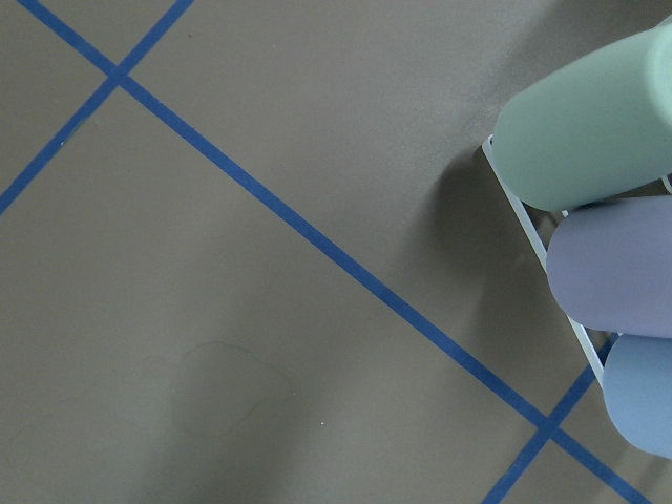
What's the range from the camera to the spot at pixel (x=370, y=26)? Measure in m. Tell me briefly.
Looks like 0.359 metres.
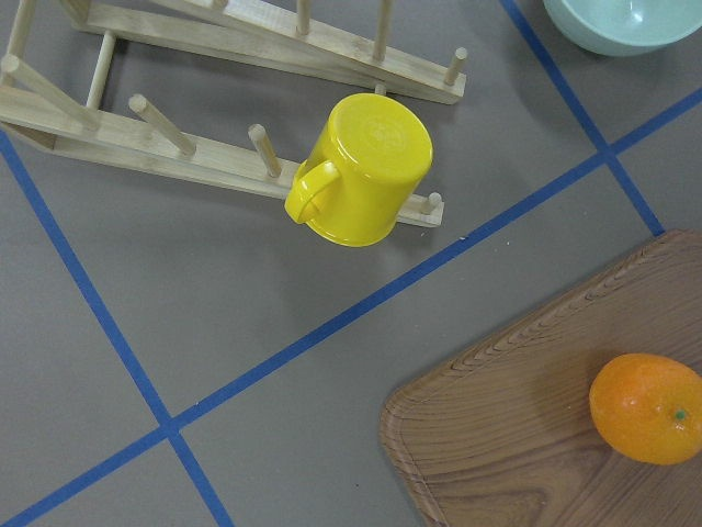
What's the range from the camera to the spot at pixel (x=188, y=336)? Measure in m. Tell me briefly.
Looks like 0.386 metres.
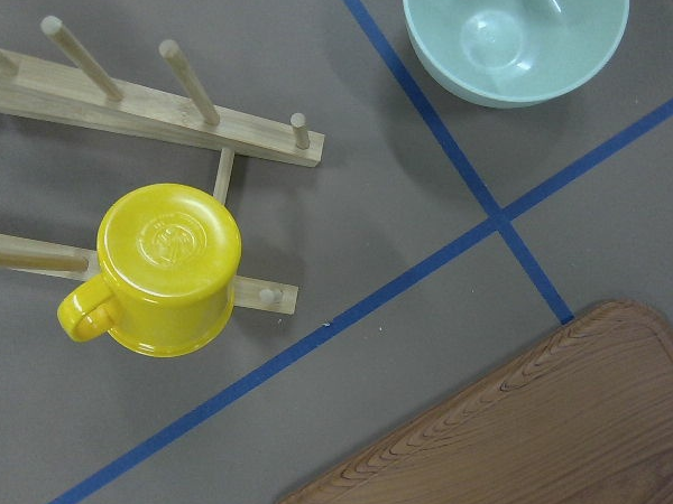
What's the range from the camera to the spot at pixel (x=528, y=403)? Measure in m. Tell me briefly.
Looks like 0.330 metres.
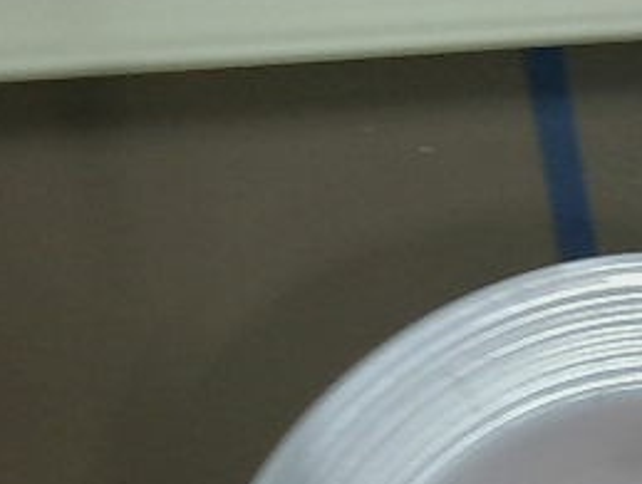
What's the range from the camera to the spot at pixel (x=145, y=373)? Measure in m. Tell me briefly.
Looks like 0.254 metres.
